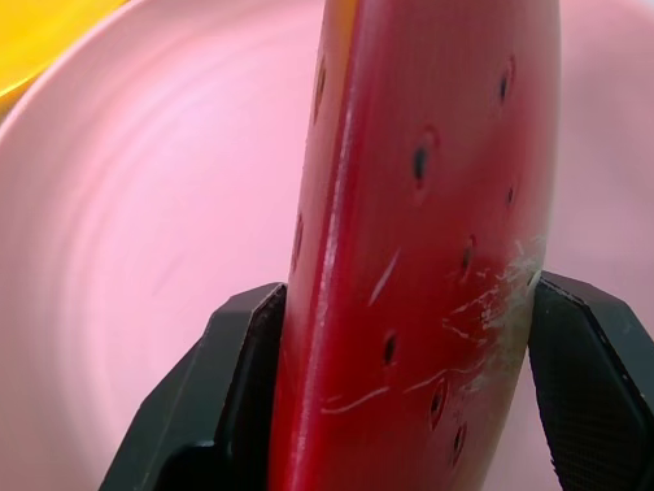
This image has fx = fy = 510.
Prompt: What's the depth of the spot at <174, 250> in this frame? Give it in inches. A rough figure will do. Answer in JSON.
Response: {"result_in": 6}

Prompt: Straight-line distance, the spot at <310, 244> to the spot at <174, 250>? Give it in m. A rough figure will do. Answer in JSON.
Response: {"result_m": 0.10}

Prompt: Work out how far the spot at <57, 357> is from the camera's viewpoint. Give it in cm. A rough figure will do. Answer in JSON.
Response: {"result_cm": 14}

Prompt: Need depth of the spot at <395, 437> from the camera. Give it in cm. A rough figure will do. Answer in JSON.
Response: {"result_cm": 7}

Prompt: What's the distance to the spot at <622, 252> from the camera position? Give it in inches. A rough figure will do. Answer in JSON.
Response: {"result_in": 5}

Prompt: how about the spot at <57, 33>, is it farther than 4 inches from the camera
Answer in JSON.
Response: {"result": true}

